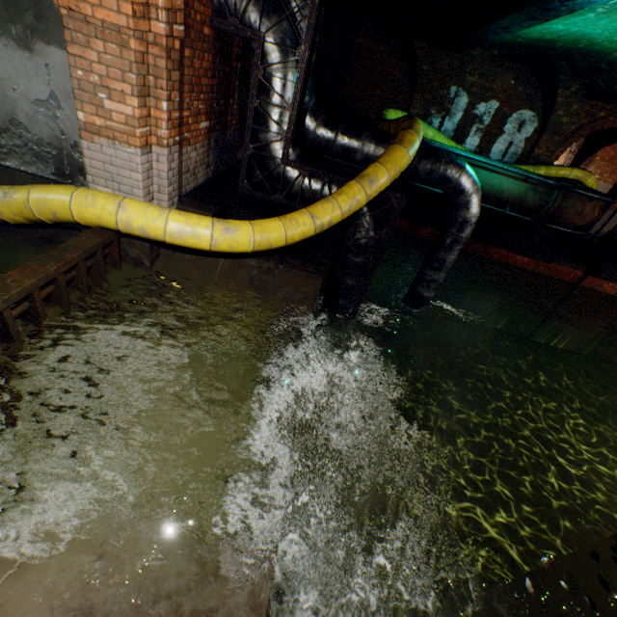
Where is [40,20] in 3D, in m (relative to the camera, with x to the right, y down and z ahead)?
(-2.92, -3.13, 3.36)

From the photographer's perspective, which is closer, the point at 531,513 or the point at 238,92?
the point at 238,92

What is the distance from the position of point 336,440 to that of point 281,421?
497 centimetres

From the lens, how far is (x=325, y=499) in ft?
23.7

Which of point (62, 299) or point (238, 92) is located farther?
point (238, 92)

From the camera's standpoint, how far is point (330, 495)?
7.36 metres

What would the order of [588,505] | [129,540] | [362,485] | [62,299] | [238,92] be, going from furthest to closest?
1. [588,505]
2. [362,485]
3. [238,92]
4. [62,299]
5. [129,540]

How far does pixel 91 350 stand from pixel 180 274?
1469 millimetres

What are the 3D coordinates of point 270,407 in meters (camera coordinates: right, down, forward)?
(-0.43, 1.13, 3.52)

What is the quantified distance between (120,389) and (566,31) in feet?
34.3

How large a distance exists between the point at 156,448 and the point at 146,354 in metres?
1.06

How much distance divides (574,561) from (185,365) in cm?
623

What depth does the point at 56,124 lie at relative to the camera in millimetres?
3975

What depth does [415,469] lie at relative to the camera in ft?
28.2

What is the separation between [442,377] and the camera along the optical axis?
39.8 ft

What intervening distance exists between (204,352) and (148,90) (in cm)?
289

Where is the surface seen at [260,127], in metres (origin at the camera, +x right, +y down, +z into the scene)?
(-0.74, -2.80, 4.79)

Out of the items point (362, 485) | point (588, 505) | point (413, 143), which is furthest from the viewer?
point (588, 505)

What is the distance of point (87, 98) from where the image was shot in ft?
10.4

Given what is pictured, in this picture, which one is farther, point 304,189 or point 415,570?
point 415,570

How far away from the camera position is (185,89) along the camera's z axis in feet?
12.7

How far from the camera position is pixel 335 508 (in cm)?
717

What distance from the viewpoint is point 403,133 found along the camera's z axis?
4.96 m
